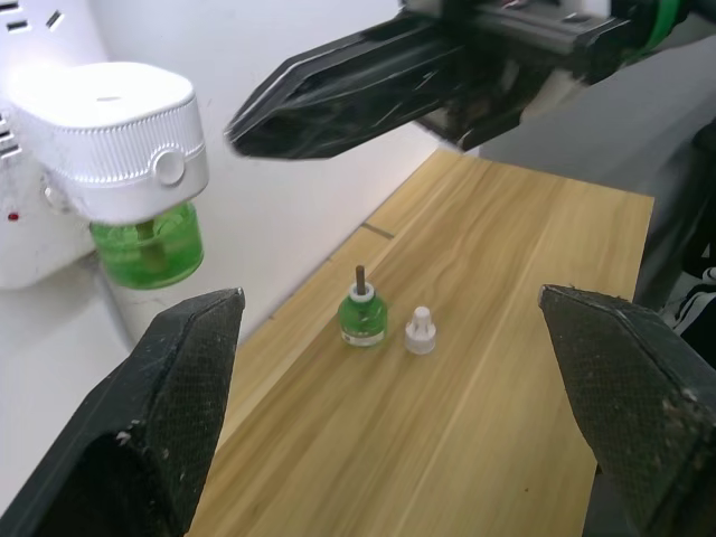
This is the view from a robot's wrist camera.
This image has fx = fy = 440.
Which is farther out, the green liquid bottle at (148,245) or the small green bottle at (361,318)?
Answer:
the small green bottle
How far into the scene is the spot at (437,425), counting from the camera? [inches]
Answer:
about 13.0 in
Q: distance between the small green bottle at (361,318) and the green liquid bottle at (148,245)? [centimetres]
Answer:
about 22.7 cm
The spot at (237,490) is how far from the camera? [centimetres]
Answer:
about 30.2 cm
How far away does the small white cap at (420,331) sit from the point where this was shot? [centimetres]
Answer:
about 38.6 cm
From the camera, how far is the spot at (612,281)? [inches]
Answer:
about 17.2 in
